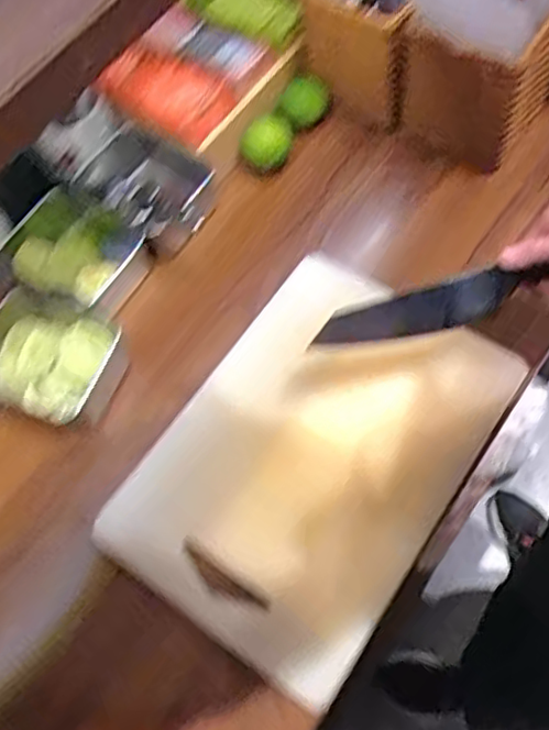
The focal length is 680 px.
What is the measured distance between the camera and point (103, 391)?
0.663m

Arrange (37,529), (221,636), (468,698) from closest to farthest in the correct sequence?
1. (221,636)
2. (37,529)
3. (468,698)

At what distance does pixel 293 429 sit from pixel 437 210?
0.287 metres

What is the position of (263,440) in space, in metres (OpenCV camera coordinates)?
(-0.010, 0.069, 0.623)

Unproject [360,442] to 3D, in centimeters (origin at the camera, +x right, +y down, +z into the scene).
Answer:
(7.8, 7.0, 61.6)

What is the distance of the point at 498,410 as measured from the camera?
0.601m

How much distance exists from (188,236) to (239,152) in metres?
0.109

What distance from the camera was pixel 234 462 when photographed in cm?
61.6

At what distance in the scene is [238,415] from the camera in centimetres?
63.2

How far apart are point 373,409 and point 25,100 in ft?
1.252

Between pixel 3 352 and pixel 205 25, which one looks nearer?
pixel 3 352

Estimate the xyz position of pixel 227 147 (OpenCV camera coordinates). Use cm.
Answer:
(-5.1, -23.2, 72.8)

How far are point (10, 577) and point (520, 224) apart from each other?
23.58 inches

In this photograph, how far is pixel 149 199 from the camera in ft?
2.413

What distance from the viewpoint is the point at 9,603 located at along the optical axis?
0.609 metres

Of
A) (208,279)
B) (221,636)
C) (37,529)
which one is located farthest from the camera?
(208,279)

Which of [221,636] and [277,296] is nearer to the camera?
[221,636]

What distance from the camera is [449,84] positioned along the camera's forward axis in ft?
2.390

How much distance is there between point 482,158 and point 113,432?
1.558 ft

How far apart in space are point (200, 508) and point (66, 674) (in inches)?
6.61

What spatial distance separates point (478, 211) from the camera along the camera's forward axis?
0.709 m

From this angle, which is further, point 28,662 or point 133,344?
point 133,344

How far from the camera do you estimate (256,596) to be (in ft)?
1.871
